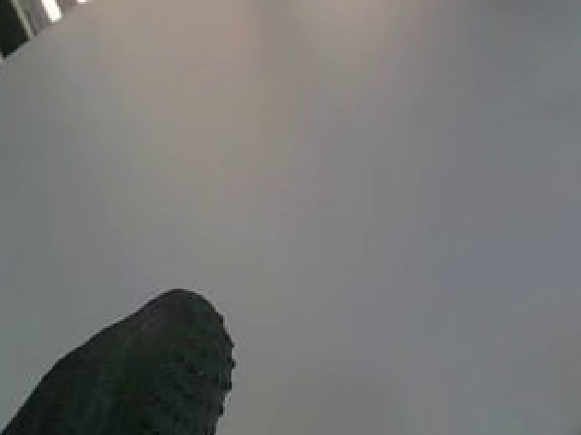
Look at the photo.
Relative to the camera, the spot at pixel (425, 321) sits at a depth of 17.4cm.
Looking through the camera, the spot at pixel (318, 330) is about 18.2cm away.
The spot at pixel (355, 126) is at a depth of 27.6cm.
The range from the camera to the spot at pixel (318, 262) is 20.7cm.
